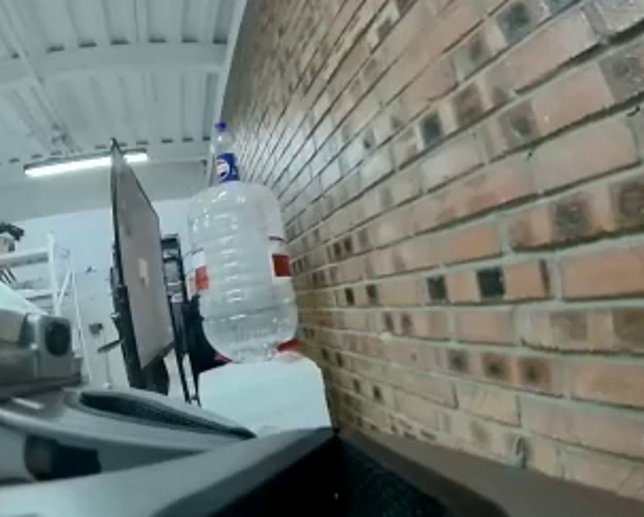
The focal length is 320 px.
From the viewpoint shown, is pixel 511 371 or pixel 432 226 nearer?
pixel 511 371

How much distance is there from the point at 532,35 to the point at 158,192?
4096mm

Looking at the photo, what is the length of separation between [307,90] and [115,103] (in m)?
2.605

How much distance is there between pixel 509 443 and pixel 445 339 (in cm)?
18.9

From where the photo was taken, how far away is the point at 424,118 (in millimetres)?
471

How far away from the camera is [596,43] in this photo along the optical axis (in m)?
0.224

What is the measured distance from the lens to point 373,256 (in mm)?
664

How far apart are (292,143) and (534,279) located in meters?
0.852

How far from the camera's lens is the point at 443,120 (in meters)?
0.437

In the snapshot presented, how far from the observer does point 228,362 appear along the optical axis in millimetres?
796

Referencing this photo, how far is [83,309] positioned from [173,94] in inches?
117.84

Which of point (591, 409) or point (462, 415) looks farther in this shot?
point (462, 415)

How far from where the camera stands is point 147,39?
6.247ft

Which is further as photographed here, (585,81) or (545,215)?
(545,215)

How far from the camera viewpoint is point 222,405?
2.157 ft

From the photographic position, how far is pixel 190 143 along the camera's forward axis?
3.516m

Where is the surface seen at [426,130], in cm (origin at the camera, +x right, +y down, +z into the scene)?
(16.1, -20.1, 47.2)

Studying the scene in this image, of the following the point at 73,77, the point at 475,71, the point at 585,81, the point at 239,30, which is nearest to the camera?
the point at 585,81

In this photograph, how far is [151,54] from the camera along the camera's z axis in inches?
77.19

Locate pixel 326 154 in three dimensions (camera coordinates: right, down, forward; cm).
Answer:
(1.0, -26.5, 80.0)

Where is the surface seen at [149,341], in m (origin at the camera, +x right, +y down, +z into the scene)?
(-0.735, 0.345, 1.259)

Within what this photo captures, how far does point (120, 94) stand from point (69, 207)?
1771mm

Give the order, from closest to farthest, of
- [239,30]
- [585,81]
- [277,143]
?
[585,81]
[277,143]
[239,30]
